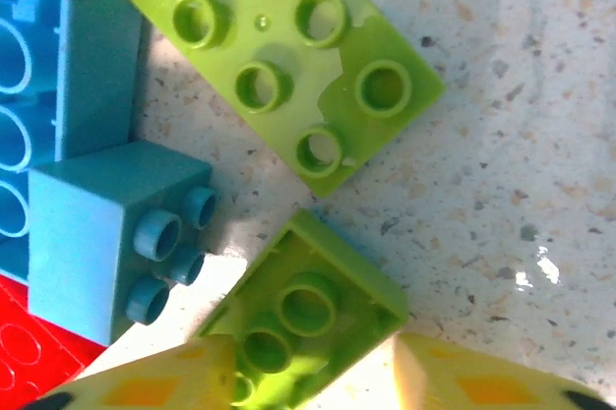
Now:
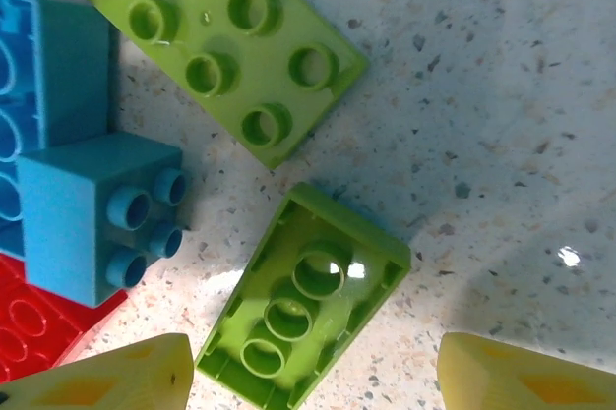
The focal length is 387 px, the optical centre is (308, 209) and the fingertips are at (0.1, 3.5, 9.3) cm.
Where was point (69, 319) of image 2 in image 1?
[70, 350]
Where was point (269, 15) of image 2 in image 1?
[343, 26]
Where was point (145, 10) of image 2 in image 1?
[191, 7]
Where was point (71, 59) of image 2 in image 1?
[99, 58]
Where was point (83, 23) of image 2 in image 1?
[115, 16]
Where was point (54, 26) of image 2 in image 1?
[85, 19]
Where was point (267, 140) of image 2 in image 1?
[321, 165]
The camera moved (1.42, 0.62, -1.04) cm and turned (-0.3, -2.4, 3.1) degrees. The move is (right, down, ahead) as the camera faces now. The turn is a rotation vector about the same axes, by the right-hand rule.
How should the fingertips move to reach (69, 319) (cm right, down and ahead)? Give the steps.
Match in image 1: (70, 350)
Lens distortion: small
Without the rotation = (70, 350) rotated by (0.3, 2.4, -3.1) degrees = (100, 356)
Disparity in y = 356 - 319 = 37 px
Pixels from centre = 356 - 209 = 147 px
Depth = (focal length * move down - pixels from centre * move ahead) / disparity = (387 * 0.62 - 147 * (-1.04)) / 37 = (239.94 - (-152.88)) / 37 = 392.82 / 37 = 10.6 cm
Right of the camera = (x - centre x) * depth / focal length = (69 - 308) * 10.6 / 387 = -6.5 cm
Down from the camera = (y - centre y) * depth / focal length = (319 - 209) * 10.6 / 387 = 3.0 cm
From the fingertips = (right, down, depth) - fingertips = (-6.5, 3.0, 10.6) - (0.1, 3.5, 9.3) = (-6.6, -0.5, 1.3) cm
Between the fingers? no
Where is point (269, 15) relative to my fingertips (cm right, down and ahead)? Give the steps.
Match in image 1: (343, 26)
Lens distortion: small
Without the rotation = (343, 26) rotated by (0.3, 2.4, -3.1) degrees = (349, 21)
Disparity in x = 349 - 269 = 80 px
Pixels from centre = 349 - 308 = 41 px
Depth = (focal length * move right - pixels from centre * move ahead) / disparity = (387 * 1.42 - 41 * (-1.04)) / 80 = (549.54 - (-42.64)) / 80 = 592.18 / 80 = 7.4 cm
Right of the camera = (x - centre x) * depth / focal length = (269 - 308) * 7.4 / 387 = -0.7 cm
Down from the camera = (y - centre y) * depth / focal length = (15 - 209) * 7.4 / 387 = -3.7 cm
From the fingertips = (right, down, depth) - fingertips = (-0.7, -3.7, 7.4) - (0.1, 3.5, 9.3) = (-0.8, -7.2, -1.9) cm
Between the fingers? no
